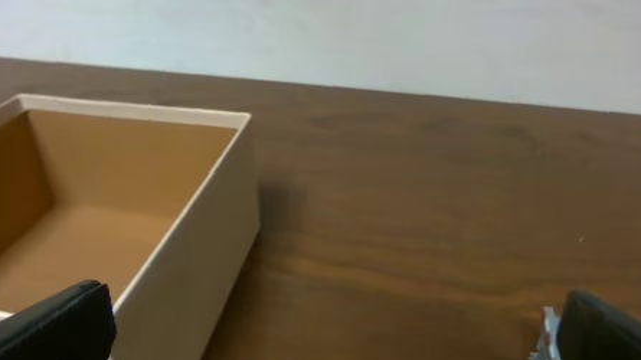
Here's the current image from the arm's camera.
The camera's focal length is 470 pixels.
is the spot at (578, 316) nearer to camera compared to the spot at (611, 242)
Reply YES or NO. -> YES.
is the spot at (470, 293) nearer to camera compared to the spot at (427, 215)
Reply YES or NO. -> YES.
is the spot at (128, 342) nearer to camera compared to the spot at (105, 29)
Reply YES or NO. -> YES.
